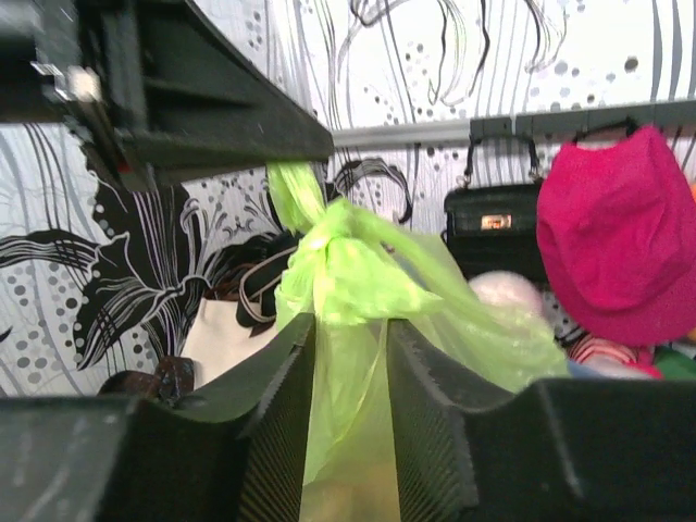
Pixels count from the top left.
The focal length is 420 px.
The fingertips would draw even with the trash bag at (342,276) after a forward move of 1.1 centimeters.
